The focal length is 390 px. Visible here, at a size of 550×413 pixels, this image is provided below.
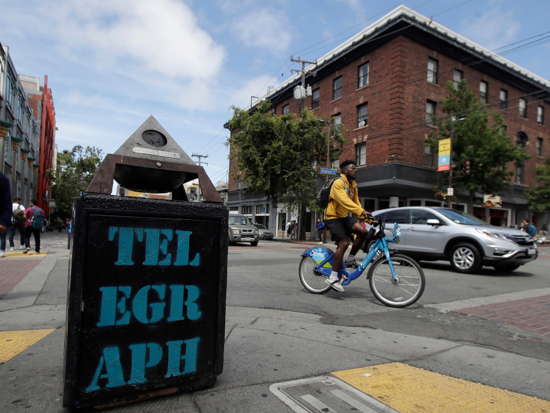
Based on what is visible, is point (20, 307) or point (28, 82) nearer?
point (20, 307)

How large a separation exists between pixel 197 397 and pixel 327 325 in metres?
1.99

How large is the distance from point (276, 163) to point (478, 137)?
12.4 metres

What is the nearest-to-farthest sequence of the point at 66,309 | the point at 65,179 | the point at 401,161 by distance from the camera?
1. the point at 66,309
2. the point at 401,161
3. the point at 65,179

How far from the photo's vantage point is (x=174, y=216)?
2.08 meters

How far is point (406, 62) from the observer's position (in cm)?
2419

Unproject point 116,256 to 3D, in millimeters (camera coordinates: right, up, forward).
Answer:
(-785, -248, 1968)

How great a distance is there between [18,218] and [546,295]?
12.6 meters

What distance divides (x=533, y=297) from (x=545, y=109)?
35.6 metres

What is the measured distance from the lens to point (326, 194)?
531 centimetres

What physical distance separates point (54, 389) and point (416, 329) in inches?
120

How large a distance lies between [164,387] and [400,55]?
25351 millimetres

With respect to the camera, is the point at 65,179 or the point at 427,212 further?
the point at 65,179

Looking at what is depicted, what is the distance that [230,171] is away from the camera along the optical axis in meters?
42.3

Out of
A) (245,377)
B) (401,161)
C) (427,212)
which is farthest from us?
(401,161)

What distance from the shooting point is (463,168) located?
2420cm

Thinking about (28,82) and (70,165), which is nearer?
(70,165)

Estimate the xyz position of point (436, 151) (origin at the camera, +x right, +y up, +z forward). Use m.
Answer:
(10.31, 3.53, 25.17)

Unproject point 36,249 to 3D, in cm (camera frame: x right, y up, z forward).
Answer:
(-702, -126, 1169)

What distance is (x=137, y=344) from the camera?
2032 millimetres

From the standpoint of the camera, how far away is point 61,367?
2.57m

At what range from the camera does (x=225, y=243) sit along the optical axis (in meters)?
2.23

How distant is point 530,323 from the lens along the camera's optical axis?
423 cm
